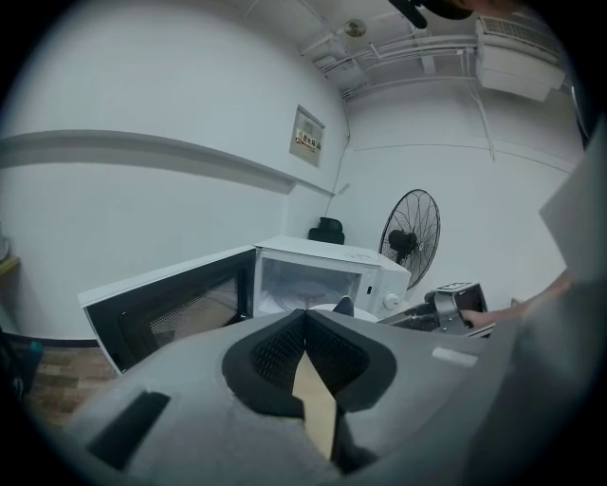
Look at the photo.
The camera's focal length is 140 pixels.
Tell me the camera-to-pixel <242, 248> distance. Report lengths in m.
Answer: 0.341
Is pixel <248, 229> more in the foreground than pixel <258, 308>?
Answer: No.
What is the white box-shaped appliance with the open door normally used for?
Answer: Heating food
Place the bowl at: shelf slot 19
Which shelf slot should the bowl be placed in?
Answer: Shelf slot 19
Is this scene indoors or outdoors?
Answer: Indoors
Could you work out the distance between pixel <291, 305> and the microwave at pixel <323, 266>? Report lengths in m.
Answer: 0.207
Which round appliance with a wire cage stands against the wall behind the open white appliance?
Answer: Fan
